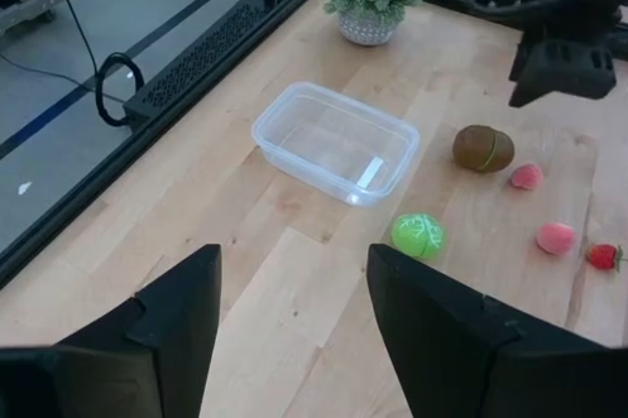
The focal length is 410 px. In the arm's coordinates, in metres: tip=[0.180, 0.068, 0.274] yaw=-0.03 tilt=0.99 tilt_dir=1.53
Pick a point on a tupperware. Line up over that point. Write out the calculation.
Tupperware: at (335, 140)
Where the gripper would land: below the picture
Offset right in the picture ≈ 0.090 m
Offset up in the picture ≈ 0.318 m
Picture right, in the arm's axes = (cos(yaw), sin(yaw)) = (cos(-0.03), sin(-0.03)) = (1.000, -0.030)
Picture up, in the arm's axes = (-sin(yaw), cos(yaw)) = (0.030, 1.000)
Move = offset right × picture right + offset up × picture up = 0.090 × (1.000, -0.030) + 0.318 × (0.030, 1.000) = (0.100, 0.315) m
Goal = tip + move = (0.180, 0.068) + (0.100, 0.315) = (0.280, 0.383) m
Distance to move = √(0.100² + 0.315²) = 0.330 m
Already lined up (within 0.02 m)? 0.330 ≥ 0.02, so no
